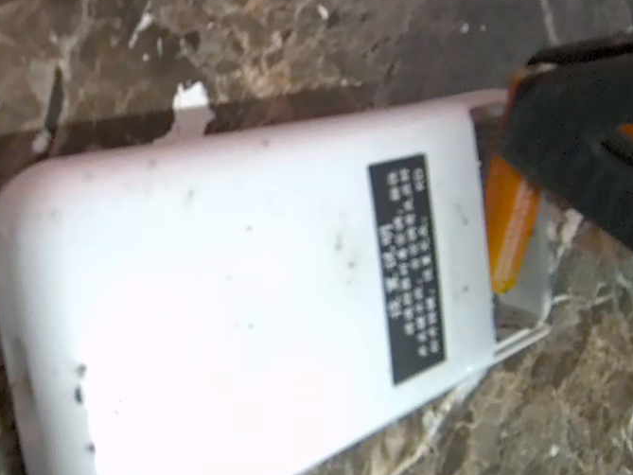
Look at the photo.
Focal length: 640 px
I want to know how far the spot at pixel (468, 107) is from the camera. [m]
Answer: 0.147 m
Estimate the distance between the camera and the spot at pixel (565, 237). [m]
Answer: 0.222 m
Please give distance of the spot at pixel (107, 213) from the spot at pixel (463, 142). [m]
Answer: 0.082 m
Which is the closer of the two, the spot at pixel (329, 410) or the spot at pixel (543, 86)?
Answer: the spot at pixel (329, 410)
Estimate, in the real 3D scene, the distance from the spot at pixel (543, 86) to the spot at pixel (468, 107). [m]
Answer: 0.013 m
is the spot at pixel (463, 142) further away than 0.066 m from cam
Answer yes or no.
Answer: yes
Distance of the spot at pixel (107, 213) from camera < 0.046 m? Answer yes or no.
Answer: no
